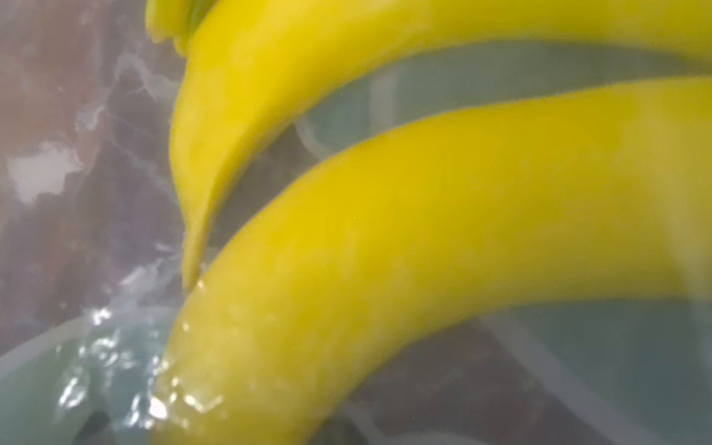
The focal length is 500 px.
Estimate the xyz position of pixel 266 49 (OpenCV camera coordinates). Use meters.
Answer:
(-0.016, -0.029, 0.089)

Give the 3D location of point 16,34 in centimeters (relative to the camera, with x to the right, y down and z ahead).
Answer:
(-9.3, -4.8, 11.7)

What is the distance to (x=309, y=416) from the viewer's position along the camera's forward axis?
91 millimetres

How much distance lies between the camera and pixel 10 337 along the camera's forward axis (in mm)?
107

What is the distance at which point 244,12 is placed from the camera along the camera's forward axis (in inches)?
3.48

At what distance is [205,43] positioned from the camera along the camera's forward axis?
0.306ft

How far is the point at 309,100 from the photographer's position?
0.318 ft

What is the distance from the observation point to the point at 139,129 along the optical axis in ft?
0.38

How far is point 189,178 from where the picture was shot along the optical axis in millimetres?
98

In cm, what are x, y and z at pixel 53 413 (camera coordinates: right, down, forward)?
(-6.7, 4.0, 10.6)

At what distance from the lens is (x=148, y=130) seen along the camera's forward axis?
0.375ft

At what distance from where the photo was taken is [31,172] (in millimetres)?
112
